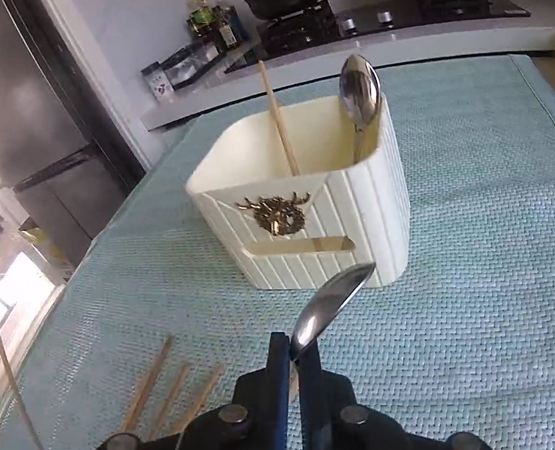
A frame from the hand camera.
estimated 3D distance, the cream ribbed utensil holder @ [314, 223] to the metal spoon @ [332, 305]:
5.5 inches
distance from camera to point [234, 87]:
30.9 inches
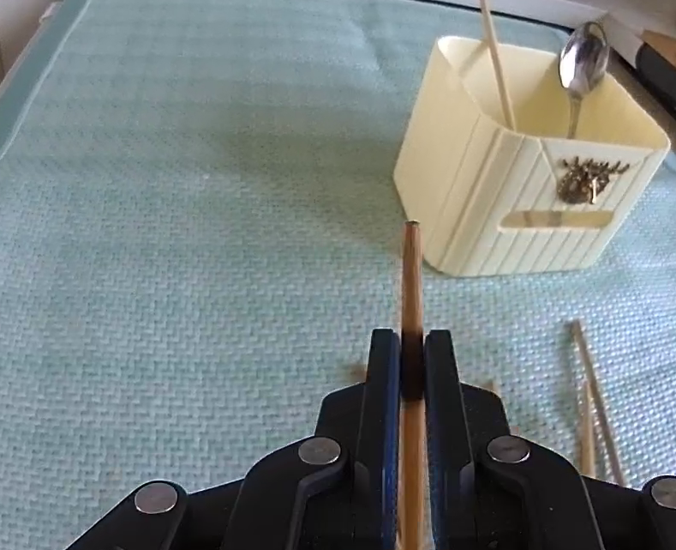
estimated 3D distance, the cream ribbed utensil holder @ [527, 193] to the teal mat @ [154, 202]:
10.1 inches
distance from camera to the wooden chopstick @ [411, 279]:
5.6 inches
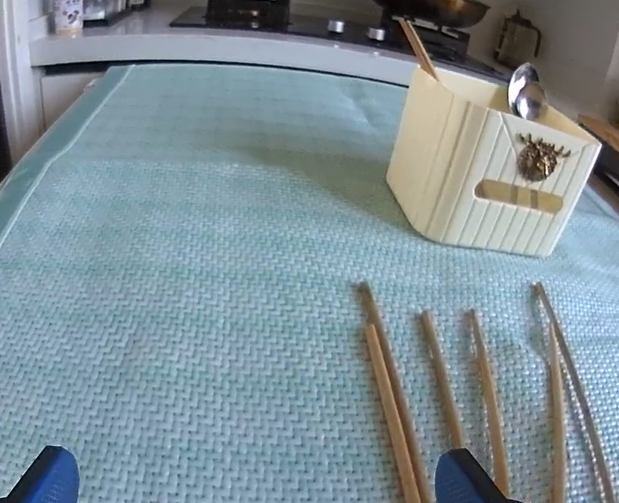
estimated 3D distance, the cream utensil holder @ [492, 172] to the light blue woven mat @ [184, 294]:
9.9 inches
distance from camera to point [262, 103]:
24.0 inches
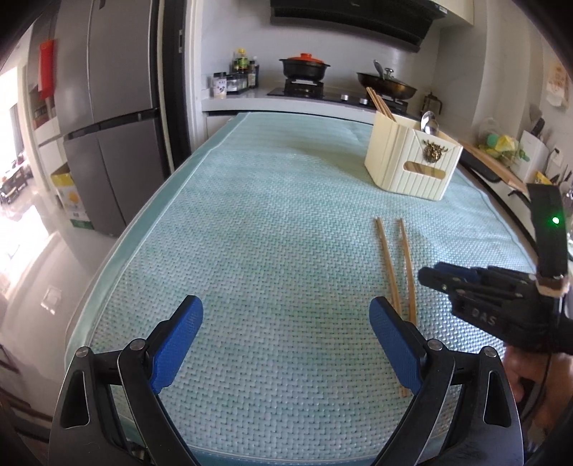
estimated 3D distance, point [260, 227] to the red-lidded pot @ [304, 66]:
36.7 inches
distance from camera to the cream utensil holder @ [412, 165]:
12.6 inches
